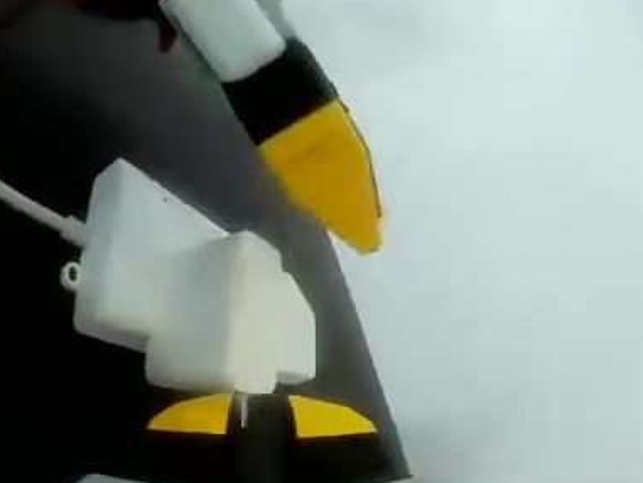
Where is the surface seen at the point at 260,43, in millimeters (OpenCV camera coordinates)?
(-15, -55, 87)

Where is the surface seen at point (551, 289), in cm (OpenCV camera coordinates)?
(39.6, 8.1, 51.6)

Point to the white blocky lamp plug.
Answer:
(194, 298)

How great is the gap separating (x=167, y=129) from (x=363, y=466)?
0.314 m

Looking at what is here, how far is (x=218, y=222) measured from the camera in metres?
0.307

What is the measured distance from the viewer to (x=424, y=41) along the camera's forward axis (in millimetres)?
782

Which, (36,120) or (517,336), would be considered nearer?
(36,120)

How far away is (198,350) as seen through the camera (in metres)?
0.121

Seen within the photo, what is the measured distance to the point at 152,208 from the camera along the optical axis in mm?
175

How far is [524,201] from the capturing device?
580 millimetres

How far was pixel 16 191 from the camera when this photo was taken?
0.364 ft

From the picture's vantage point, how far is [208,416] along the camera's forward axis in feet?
0.288

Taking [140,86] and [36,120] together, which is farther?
[140,86]

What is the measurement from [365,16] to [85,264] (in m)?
1.042

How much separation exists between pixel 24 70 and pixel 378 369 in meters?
0.628

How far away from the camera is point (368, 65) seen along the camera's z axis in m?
0.829

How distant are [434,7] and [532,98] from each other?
405mm

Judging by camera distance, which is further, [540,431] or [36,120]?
[540,431]
